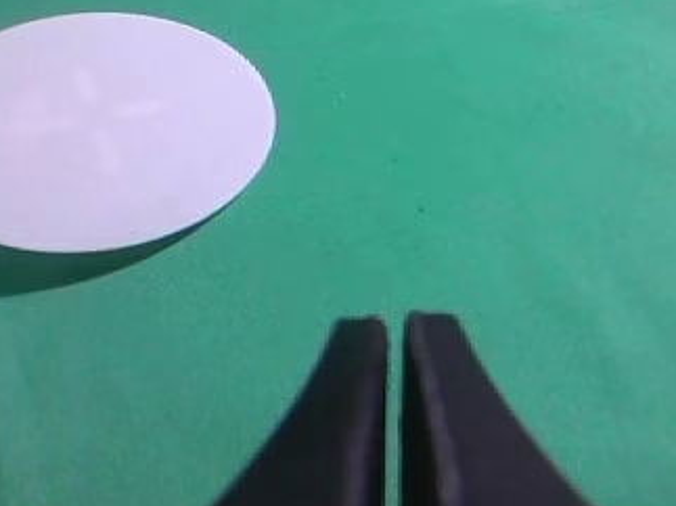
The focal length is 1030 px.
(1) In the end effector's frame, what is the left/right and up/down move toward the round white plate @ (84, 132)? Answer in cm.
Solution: 10 centimeters to the left and 5 centimeters down.
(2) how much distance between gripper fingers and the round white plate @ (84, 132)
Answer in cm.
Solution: 24 centimeters.
